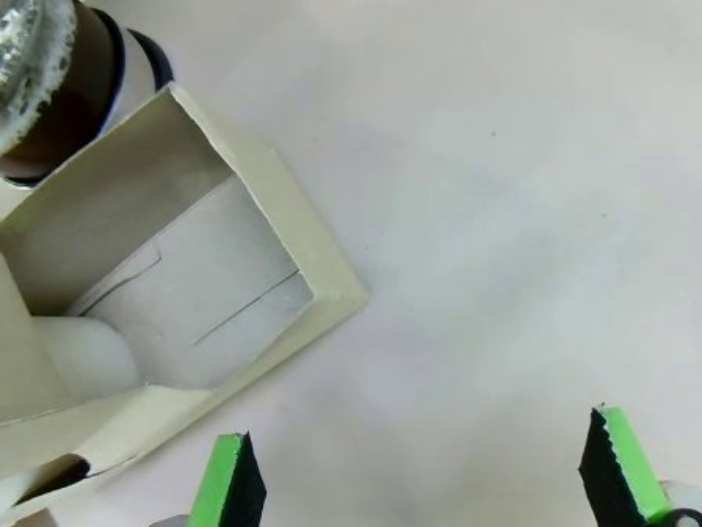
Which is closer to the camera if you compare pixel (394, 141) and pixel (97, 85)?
Pixel (97, 85)
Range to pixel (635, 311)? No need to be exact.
Roughly 22 cm
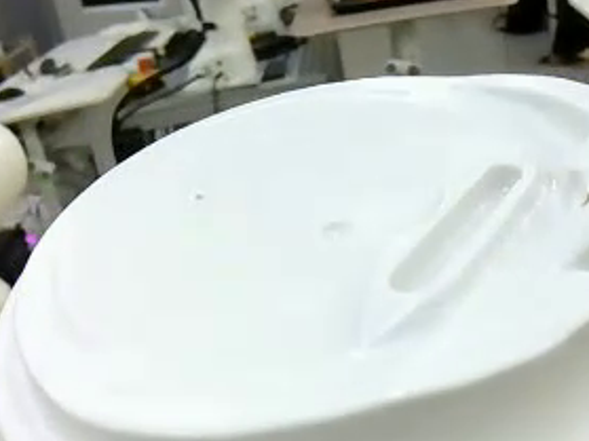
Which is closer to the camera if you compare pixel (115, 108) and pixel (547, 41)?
Pixel (115, 108)
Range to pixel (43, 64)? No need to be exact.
Roughly 267 cm
